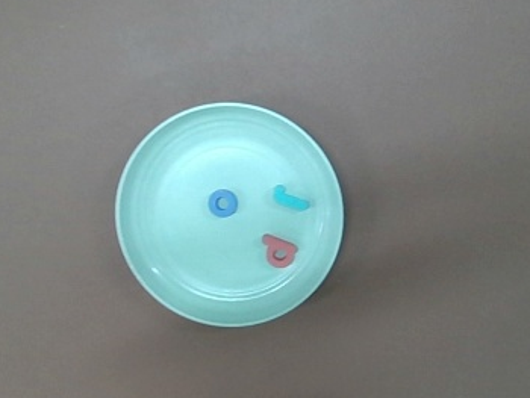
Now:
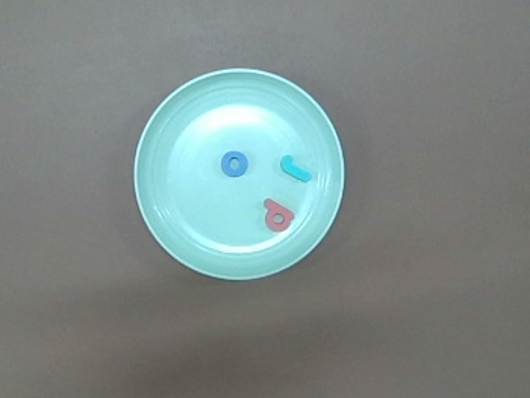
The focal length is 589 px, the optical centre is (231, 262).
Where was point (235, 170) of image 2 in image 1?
[225, 209]
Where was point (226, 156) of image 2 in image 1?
[213, 196]
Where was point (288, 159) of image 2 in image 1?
[280, 189]
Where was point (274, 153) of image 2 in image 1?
[265, 185]
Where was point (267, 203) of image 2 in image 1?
[265, 239]
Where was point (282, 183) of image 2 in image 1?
[278, 216]
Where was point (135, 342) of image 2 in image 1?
[152, 397]
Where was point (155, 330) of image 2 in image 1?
[170, 383]
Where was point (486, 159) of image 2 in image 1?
[511, 154]
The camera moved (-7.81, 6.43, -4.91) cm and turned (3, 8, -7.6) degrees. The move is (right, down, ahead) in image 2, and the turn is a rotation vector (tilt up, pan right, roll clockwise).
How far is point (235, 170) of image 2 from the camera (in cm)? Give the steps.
In image 1: (225, 209)
Lens distortion: small
Corrected for the turn = (225, 209) rotated by (-3, -8, 7.6) degrees = (148, 234)
Disparity in x = 148 - 235 = -87 px
Pixels from centre = 148 - 231 = -83 px
Depth = (focal length * move right - pixels from centre * move ahead) / disparity = (589 * (-7.81) - (-83) * (-4.91)) / (-87) = (-4600.09 - 407.53) / (-87) = -5007.62 / (-87) = 57.6 cm
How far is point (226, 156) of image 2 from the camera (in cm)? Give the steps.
In image 1: (213, 196)
Lens distortion: small
Corrected for the turn = (213, 196) rotated by (-3, -8, 7.6) degrees = (137, 219)
Disparity in x = 137 - 226 = -89 px
Pixels from centre = 137 - 231 = -94 px
Depth = (focal length * move right - pixels from centre * move ahead) / disparity = (589 * (-7.81) - (-94) * (-4.91)) / (-89) = (-4600.09 - 461.54) / (-89) = -5061.63 / (-89) = 56.9 cm
